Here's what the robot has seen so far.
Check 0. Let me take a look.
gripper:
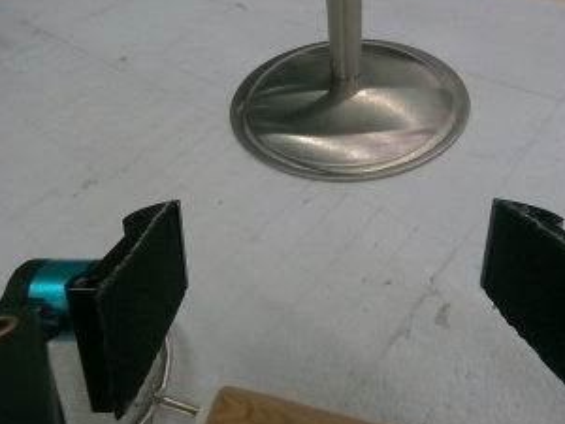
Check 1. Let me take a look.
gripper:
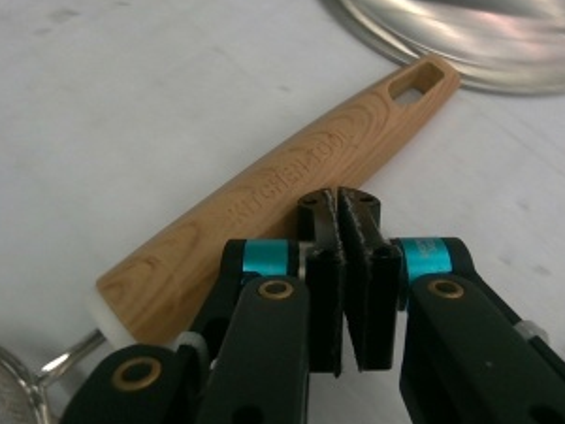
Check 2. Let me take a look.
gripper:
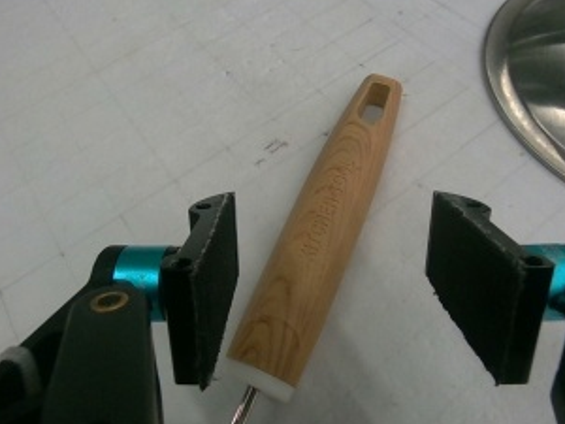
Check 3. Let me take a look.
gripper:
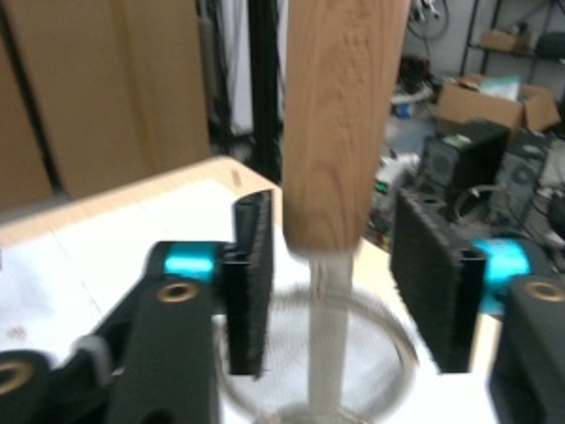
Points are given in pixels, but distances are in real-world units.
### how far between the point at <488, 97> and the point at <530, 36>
69.0 cm

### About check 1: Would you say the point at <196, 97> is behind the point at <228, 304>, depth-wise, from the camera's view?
Yes

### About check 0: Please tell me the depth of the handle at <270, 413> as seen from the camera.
13.8 cm

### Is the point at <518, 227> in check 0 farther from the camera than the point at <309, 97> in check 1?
No

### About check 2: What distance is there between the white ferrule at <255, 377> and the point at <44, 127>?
14.5 cm

